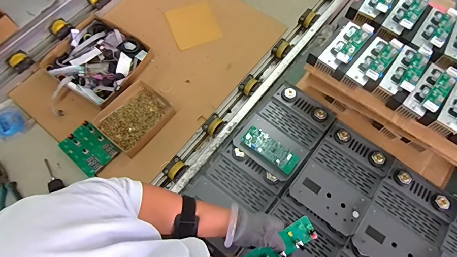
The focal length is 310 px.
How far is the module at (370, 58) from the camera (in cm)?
64.2
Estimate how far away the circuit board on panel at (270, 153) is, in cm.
67.8
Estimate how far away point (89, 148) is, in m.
0.767
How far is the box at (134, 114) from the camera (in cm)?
81.1
